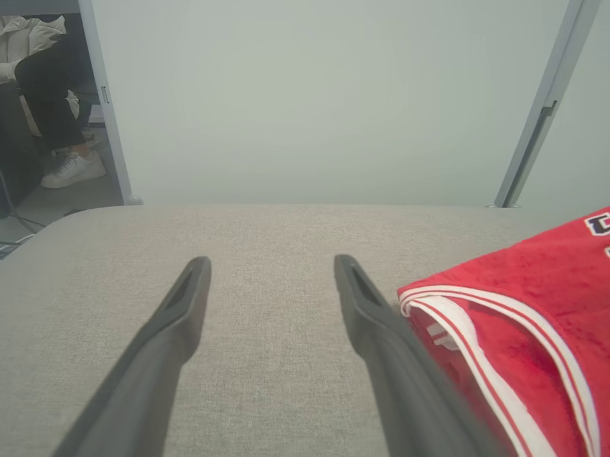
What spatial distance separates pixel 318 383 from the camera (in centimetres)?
22.4

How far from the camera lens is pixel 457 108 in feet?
2.454

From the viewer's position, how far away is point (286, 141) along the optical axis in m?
0.751

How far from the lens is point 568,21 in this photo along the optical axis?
68.1 cm

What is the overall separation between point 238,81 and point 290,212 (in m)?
0.389

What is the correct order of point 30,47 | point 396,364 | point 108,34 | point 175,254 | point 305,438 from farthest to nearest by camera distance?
point 30,47 > point 108,34 > point 175,254 > point 305,438 > point 396,364

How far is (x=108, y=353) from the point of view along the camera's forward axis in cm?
22.8

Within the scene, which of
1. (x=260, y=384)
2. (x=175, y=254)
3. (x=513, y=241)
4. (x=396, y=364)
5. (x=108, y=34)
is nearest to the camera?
(x=396, y=364)

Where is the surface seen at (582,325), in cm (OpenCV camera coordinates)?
(18.3, 6.4, 20.9)

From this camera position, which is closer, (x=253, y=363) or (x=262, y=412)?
(x=262, y=412)

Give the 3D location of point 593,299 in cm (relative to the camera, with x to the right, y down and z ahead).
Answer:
(19.3, 4.8, 21.4)

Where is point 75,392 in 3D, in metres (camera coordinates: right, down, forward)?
(-0.165, 0.118, 0.200)

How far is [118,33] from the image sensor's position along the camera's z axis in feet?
2.020

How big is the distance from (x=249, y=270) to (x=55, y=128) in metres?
1.727

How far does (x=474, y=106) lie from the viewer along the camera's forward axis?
749mm

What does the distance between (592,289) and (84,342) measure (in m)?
0.383

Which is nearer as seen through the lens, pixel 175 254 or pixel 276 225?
pixel 175 254

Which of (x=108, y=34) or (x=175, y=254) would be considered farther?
(x=108, y=34)

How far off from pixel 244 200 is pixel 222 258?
0.482 meters

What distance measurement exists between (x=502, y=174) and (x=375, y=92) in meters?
0.407

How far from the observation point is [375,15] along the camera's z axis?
2.120ft

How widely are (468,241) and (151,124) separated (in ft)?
2.263

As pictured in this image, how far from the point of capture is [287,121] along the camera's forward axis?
2.392 feet
